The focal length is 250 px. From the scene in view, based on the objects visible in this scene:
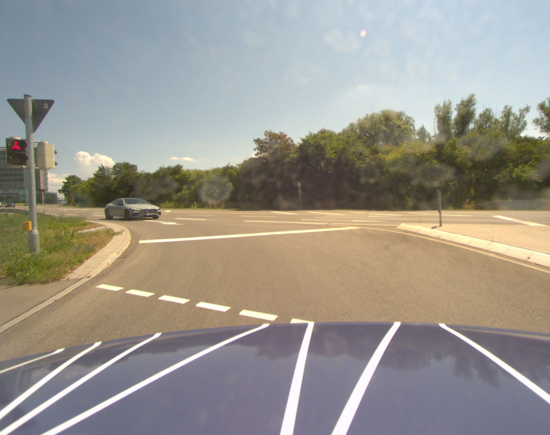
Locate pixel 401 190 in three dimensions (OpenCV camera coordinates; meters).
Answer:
(13.93, -2.92, 26.06)

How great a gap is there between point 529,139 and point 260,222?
30.6m

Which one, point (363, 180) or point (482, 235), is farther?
point (363, 180)

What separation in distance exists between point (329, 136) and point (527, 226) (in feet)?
82.3

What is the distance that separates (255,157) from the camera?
3357 centimetres

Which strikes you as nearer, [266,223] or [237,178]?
[266,223]

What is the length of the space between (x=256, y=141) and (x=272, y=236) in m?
26.0

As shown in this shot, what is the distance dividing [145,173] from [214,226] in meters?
50.8

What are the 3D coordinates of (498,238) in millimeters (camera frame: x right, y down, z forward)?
(6205, 608, 6306)

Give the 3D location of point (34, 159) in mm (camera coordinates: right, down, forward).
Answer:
(-5136, -1289, 6288)

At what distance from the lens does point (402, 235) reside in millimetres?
8280

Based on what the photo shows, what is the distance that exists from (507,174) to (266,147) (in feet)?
86.5

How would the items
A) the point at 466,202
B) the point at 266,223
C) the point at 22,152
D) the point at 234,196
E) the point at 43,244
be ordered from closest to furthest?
the point at 22,152 < the point at 43,244 < the point at 266,223 < the point at 466,202 < the point at 234,196

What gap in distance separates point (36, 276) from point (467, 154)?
30938 mm

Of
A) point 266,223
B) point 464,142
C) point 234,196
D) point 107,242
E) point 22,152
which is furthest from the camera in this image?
point 234,196

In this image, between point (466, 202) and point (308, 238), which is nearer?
point (308, 238)

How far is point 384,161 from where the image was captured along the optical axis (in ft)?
82.2

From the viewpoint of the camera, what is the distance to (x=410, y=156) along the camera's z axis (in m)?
23.1

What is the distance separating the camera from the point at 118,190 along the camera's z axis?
5996 centimetres

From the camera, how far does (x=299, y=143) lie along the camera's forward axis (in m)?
32.1

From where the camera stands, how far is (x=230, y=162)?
43648 millimetres

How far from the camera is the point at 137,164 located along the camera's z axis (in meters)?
67.6

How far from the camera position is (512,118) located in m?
28.1
